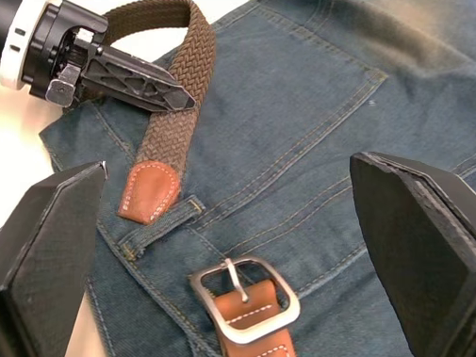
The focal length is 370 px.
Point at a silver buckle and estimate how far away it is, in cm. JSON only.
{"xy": [273, 324], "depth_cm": 16.2}
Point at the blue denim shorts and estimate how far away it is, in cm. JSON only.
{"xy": [352, 54], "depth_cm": 29.8}
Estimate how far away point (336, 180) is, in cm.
23.1
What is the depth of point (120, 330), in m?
0.194
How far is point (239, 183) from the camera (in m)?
0.229
